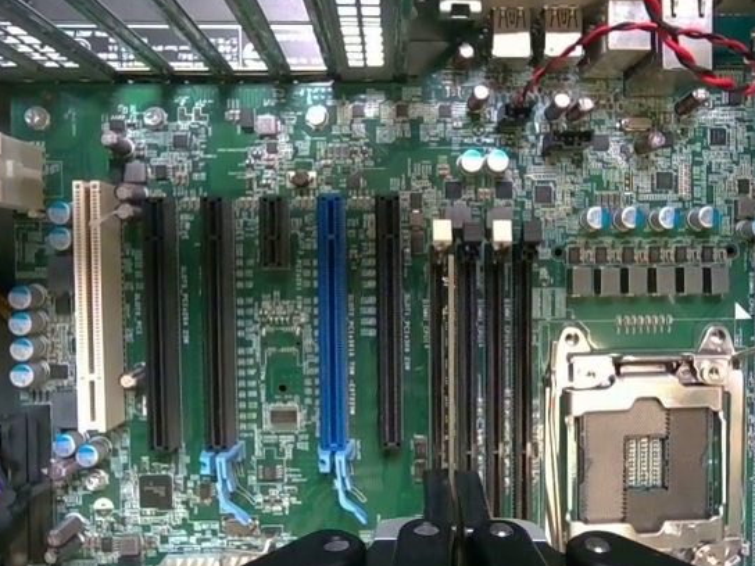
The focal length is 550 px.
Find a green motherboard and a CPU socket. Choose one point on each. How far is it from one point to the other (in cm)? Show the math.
Green motherboard: pixel (639, 287), depth ≈ 20.0 cm
CPU socket: pixel (644, 430), depth ≈ 20.4 cm
Gap across the image ≈ 5.4 cm
Depth gap = 20.4 - 20.0 = 0.4 cm
Straight-line distance = sqrt(gap across the image^2 + depth gap^2) = sqrt(5.4^2 + 0.4^2) = 5.4 cm
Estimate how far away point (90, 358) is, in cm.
18.5
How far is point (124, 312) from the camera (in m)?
0.197
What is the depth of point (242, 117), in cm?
19.9
